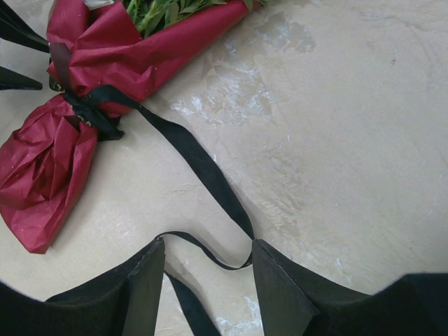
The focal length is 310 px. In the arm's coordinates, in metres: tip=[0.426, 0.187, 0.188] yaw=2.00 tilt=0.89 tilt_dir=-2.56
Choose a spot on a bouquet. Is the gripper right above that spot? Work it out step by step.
Bouquet: at (123, 43)
Going straight down, the gripper lands at: (239, 228)
Gap right in the picture ≈ -0.104 m
Gap up in the picture ≈ 0.181 m
Picture right, in the arm's axes = (cos(yaw), sin(yaw)) = (cos(2.00), sin(2.00)) = (-0.416, 0.909)
Picture up, in the arm's axes = (-sin(yaw), cos(yaw)) = (-0.909, -0.416)
Move = gap right × picture right + gap up × picture up = -0.104 × (-0.416, 0.909) + 0.181 × (-0.909, -0.416) = (-0.121, -0.170) m
Target = tip + move = (0.426, 0.187) + (-0.121, -0.170) = (0.305, 0.017) m
Distance to move = √((-0.121)² + (-0.170)²) = 0.209 m
Lined up (within 0.02 m)? 0.209 ≥ 0.02, so no
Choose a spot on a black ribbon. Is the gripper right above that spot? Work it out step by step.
Black ribbon: at (105, 94)
Going straight down, the gripper lands at: (239, 228)
Gap right in the picture ≈ -0.123 m
Gap up in the picture ≈ 0.131 m
Picture right, in the arm's axes = (cos(yaw), sin(yaw)) = (cos(2.00), sin(2.00)) = (-0.416, 0.909)
Picture up, in the arm's axes = (-sin(yaw), cos(yaw)) = (-0.909, -0.416)
Move = gap right × picture right + gap up × picture up = -0.123 × (-0.416, 0.909) + 0.131 × (-0.909, -0.416) = (-0.068, -0.166) m
Target = tip + move = (0.426, 0.187) + (-0.068, -0.166) = (0.358, 0.021) m
Distance to move = √((-0.068)² + (-0.166)²) = 0.179 m
Lined up (within 0.02 m)? 0.179 ≥ 0.02, so no
